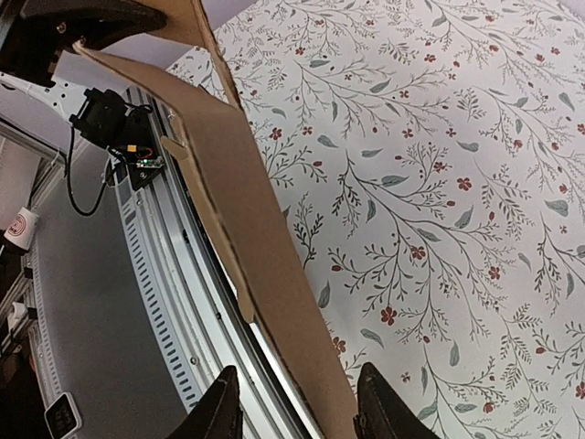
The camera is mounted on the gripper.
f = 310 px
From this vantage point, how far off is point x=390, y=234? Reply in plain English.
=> The range from the camera to point x=390, y=234 is 33.1 cm.
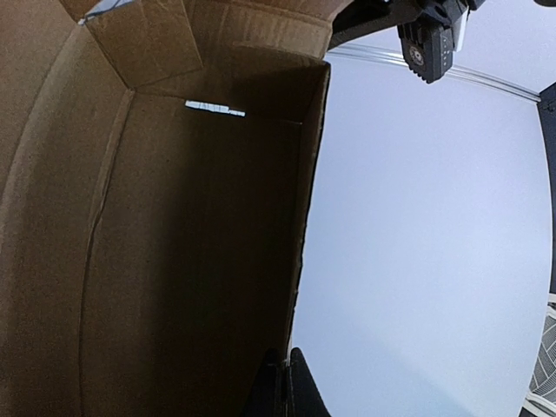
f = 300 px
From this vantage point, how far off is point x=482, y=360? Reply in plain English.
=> The range from the camera to point x=482, y=360 is 63.4 cm.
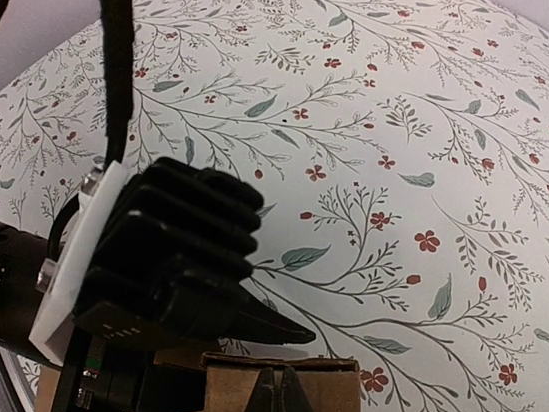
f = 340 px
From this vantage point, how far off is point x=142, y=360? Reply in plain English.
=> The range from the camera to point x=142, y=360 is 10.7 cm.
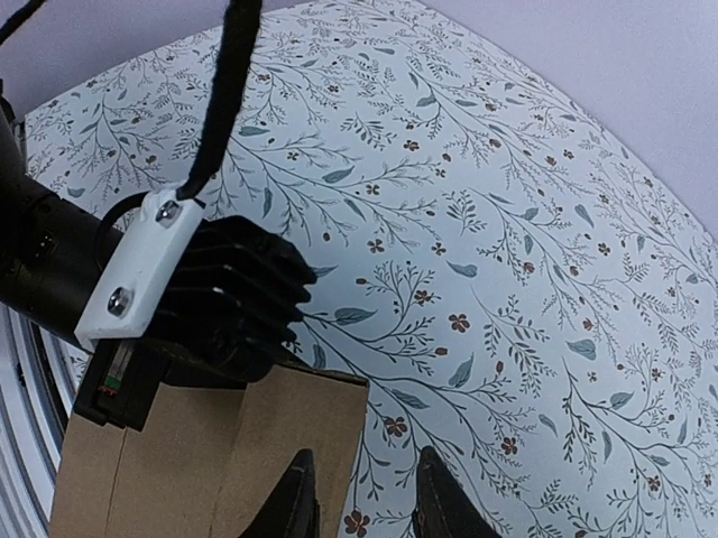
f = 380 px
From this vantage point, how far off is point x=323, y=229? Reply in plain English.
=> The range from the camera to point x=323, y=229 is 32.4 cm.
